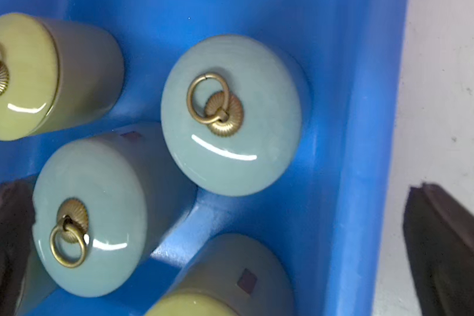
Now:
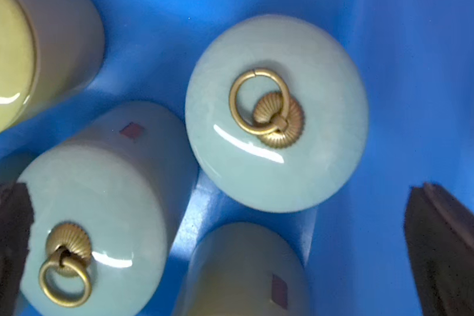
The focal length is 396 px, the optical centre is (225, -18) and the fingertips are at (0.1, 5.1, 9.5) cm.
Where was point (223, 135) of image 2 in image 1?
[184, 127]
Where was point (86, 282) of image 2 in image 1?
[83, 248]
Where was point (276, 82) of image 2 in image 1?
[220, 83]
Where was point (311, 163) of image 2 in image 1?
[250, 149]
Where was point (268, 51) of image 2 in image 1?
[216, 60]
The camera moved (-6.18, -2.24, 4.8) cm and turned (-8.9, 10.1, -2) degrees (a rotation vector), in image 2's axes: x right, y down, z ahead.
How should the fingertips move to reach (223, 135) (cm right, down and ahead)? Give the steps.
Match in image 1: (184, 127)
Lens distortion: small
Corrected for the turn = (184, 127) rotated by (8.9, -10.1, 2) degrees = (111, 61)
Parallax in x = 111 − 223 = -112 px
Pixels from centre = 111 − 225 = -114 px
Depth = (focal length × move right − pixels from centre × move ahead) / parallax = (396 × (-6.18) − (-114) × 4.8) / (-112) = (-2447.28 − (-547.2)) / (-112) = -1900.08 / (-112) = 17.0 cm
Right of the camera ≈ -0.1 cm
Down from the camera ≈ 6.1 cm
From the fingertips = (right, down, depth) − fingertips = (-0.1, 6.1, 17.0) − (0.1, 5.1, 9.5) = (-0.2, 1.0, 7.5) cm
Is that point where the fingertips would close? no
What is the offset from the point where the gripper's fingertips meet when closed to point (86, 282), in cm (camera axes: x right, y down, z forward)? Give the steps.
Match in image 1: (83, 248)
Lens distortion: small
Corrected for the turn = (83, 248) rotated by (8.9, -10.1, 2) degrees = (7, 178)
Parallax in y = 178 − 282 = -104 px
Pixels from centre = 178 − (-18) = 196 px
Depth = (focal length × move down − pixels from centre × move ahead) / parallax = (396 × (-2.24) − 196 × 4.8) / (-104) = (-887.04 − 940.8) / (-104) = -1827.84 / (-104) = 17.6 cm
Right of the camera ≈ -6.2 cm
Down from the camera ≈ 12.4 cm
From the fingertips = (right, down, depth) − fingertips = (-6.2, 12.4, 17.6) − (0.1, 5.1, 9.5) = (-6.3, 7.3, 8.1) cm
Is that point where the fingertips would close? no
